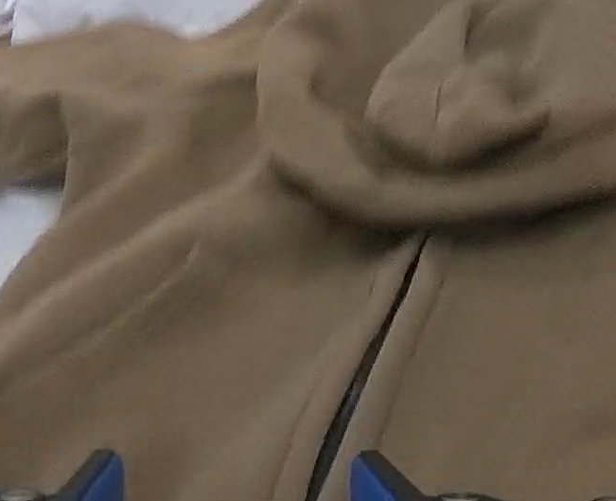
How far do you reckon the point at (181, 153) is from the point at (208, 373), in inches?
7.3in

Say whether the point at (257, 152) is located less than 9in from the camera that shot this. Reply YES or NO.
NO

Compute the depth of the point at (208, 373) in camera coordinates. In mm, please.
305mm

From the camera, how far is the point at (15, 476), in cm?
27.7cm

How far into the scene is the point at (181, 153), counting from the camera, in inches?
17.4in

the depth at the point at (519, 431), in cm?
24.1cm

